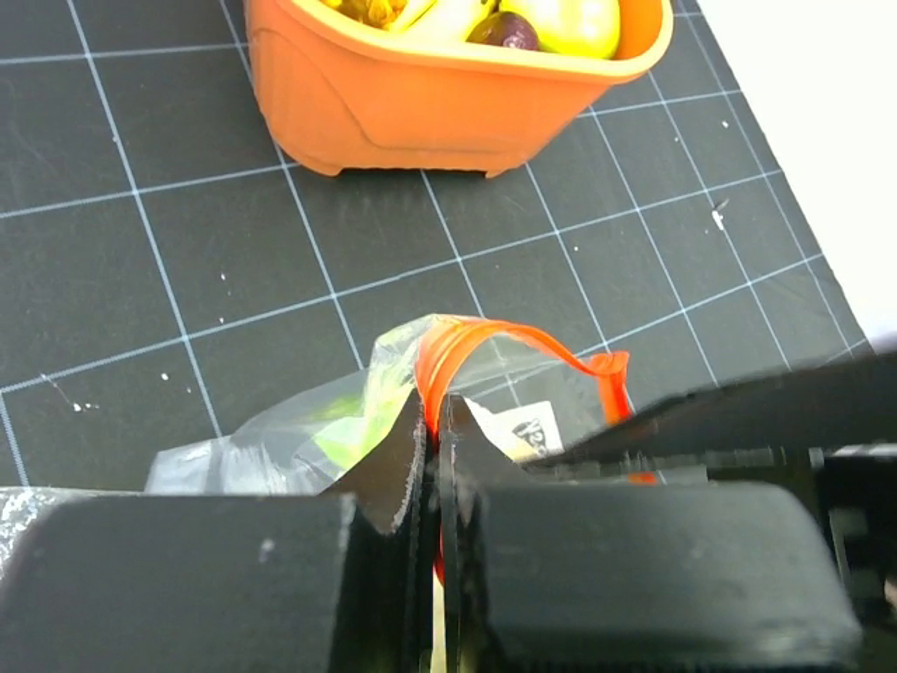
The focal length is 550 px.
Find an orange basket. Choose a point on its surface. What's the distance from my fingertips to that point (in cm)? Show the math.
Where the fingertips would meet: pixel (437, 407), depth ≈ 14.9 cm
Orange basket: pixel (353, 94), depth ≈ 31.8 cm
Forward = object depth - fingertip depth = 31.8 - 14.9 = 16.9 cm
Right of the fingertips ≈ -5.2 cm
Down from the fingertips ≈ -16.0 cm
Total distance = sqrt(forward^2 + right^2 + down^2) = sqrt(16.9^2 + (-5.2)^2 + (-16.0)^2) = 23.8 cm
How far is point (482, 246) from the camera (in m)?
0.462
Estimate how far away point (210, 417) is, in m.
0.353
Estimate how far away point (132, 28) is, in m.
0.399
